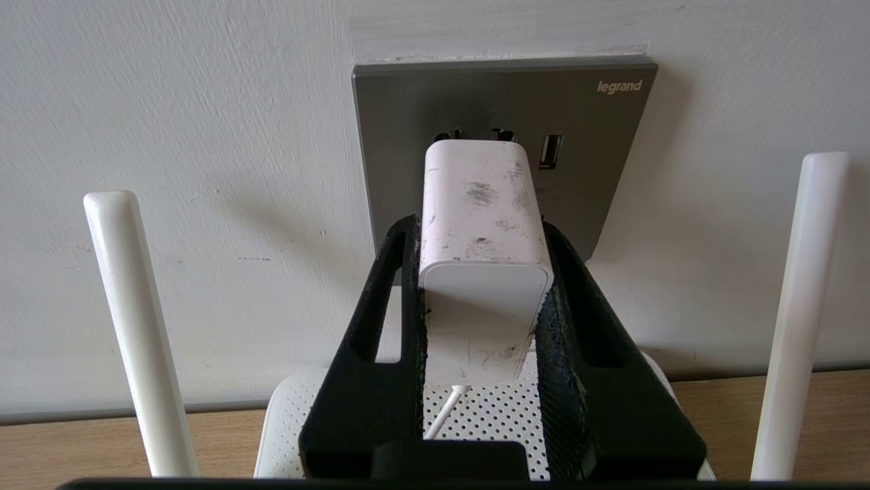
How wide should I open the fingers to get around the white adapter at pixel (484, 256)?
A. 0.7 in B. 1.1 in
B. 1.1 in

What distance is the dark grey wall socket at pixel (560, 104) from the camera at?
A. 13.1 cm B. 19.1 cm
A. 13.1 cm

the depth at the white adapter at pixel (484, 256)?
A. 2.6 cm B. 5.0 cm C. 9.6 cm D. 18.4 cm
C. 9.6 cm

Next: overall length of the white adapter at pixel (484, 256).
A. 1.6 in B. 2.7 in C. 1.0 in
B. 2.7 in

